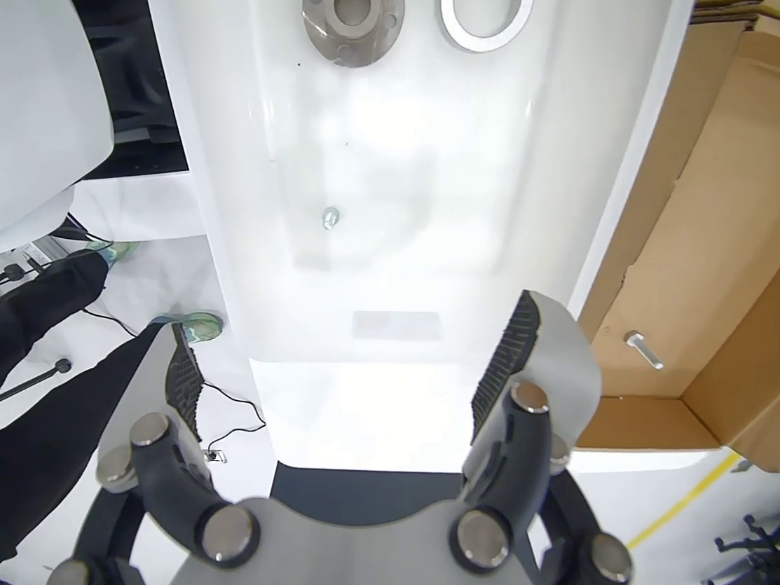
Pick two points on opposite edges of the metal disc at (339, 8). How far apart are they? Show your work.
Physical span ≈ 5.6 cm
Edge pixels: (302, 8), (404, 8)
Span in pixels = 404 - 302 = 102 px
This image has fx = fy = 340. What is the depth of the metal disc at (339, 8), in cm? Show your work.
Distance from the camera = focal length · physical span / span in pixels = 340 · 5.6 / 102 = 18.7 cm
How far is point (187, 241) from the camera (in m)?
1.072
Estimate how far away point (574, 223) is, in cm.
24.7
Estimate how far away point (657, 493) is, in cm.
197.0
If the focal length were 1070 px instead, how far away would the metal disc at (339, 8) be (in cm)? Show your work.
Distance from the camera = focal length · physical span / span in pixels = 1070 · 5.6 / 102 = 58.7 cm
